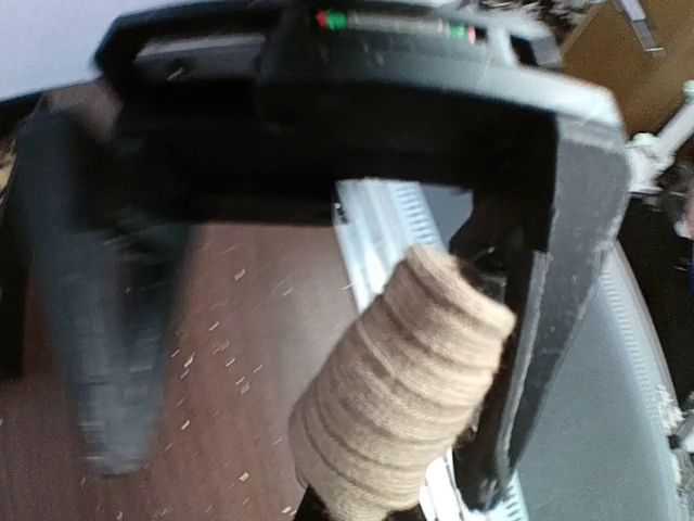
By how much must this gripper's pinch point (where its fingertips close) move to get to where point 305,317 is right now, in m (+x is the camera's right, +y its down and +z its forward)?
(-0.055, -0.005, 0.286)

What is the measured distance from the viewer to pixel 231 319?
1.163 feet

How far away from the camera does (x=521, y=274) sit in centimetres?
6.0

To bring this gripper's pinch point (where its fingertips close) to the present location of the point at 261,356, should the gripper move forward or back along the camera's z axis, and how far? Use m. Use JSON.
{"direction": "forward", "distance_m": 0.255}

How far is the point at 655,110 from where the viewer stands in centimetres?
182.8

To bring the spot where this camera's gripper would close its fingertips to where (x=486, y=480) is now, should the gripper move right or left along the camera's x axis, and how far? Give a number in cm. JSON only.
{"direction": "right", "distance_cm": 2.5}

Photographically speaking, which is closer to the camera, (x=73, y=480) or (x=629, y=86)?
(x=73, y=480)

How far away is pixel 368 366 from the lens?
58 millimetres

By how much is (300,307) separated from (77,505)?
0.314 meters

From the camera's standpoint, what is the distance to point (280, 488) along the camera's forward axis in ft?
0.970

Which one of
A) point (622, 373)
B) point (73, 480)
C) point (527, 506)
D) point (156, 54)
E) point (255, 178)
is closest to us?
point (156, 54)

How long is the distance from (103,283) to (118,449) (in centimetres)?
3.6

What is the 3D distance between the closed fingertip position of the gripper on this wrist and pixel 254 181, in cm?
8.4

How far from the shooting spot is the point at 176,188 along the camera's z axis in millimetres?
91

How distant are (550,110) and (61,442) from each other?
0.417m

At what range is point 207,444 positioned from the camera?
0.966 feet

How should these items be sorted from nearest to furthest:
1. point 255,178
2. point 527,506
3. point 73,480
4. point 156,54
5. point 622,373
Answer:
point 156,54
point 255,178
point 73,480
point 527,506
point 622,373

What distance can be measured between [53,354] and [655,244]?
1151 mm

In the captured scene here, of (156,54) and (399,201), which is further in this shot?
(399,201)

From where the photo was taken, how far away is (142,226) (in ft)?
0.249

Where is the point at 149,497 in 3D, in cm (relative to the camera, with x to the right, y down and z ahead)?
(-19.0, 20.7, 25.4)

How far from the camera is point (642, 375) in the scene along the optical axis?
1.603 ft

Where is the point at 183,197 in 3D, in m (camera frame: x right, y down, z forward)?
(-0.049, -0.021, 0.095)

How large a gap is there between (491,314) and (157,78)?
82mm

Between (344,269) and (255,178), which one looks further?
(344,269)

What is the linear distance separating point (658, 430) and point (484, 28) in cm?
71.8

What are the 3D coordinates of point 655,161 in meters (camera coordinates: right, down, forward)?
(0.754, -0.279, 0.680)
